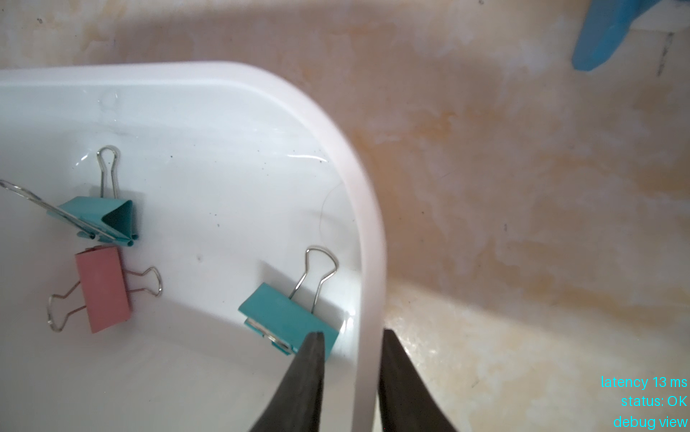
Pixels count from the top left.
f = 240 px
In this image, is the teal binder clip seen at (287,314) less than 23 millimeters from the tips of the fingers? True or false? false
